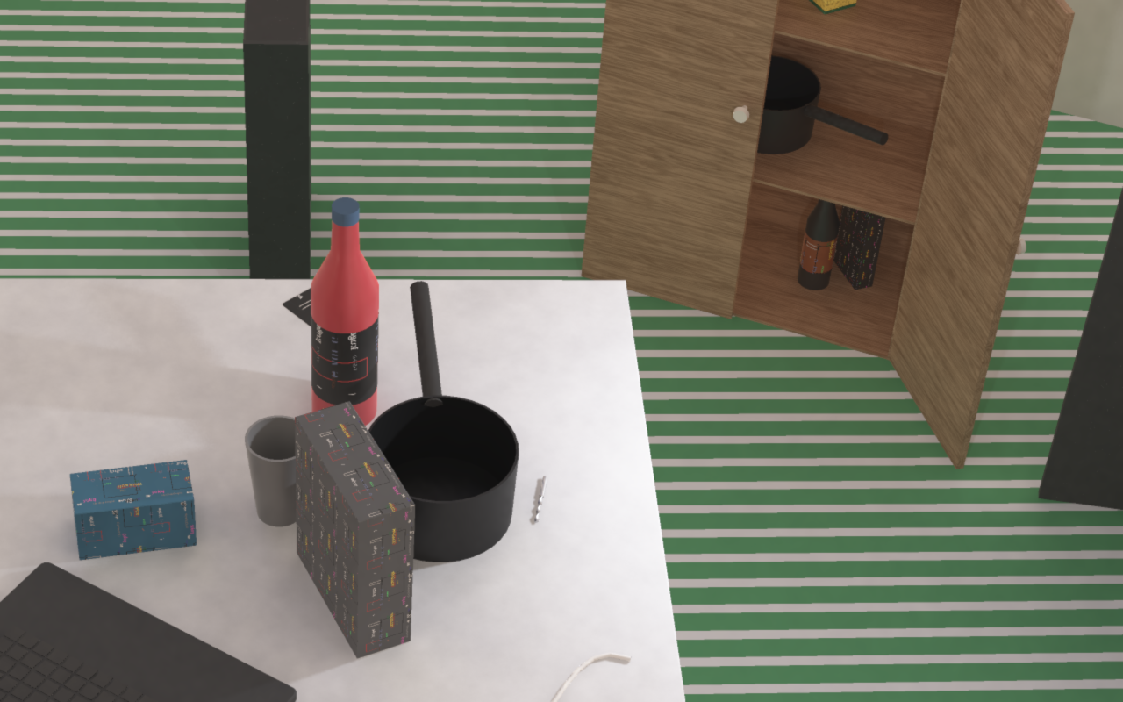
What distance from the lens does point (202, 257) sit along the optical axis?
173.36 inches

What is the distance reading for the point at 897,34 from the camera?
397.8 cm

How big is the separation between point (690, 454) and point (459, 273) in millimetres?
609

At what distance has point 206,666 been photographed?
2.485 meters

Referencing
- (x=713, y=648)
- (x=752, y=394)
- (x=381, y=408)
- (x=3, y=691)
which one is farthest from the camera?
(x=752, y=394)

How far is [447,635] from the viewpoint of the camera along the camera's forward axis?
255.3 cm

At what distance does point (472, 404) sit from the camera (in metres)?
2.689

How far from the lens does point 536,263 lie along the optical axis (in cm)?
445.2

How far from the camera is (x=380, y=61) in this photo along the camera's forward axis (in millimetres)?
4903

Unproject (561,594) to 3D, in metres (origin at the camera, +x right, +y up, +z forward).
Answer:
(0.000, -0.264, 2.608)

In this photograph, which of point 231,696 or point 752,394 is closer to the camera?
point 231,696

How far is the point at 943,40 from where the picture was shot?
156.40 inches

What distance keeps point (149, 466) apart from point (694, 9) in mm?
1669

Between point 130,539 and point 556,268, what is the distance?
6.361 ft

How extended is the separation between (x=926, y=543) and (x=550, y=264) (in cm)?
92.0

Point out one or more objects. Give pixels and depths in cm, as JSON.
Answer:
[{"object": "pot", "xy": [448, 458], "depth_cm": 274.9}]

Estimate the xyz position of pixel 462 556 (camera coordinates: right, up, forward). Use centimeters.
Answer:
(-10.8, -22.5, 263.3)

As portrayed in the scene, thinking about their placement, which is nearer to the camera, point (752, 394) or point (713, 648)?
point (713, 648)
